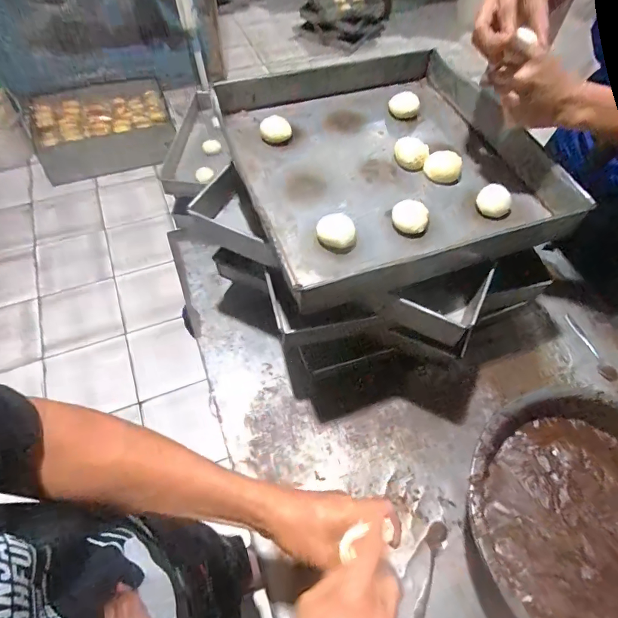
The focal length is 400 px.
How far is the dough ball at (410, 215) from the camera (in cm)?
58.9
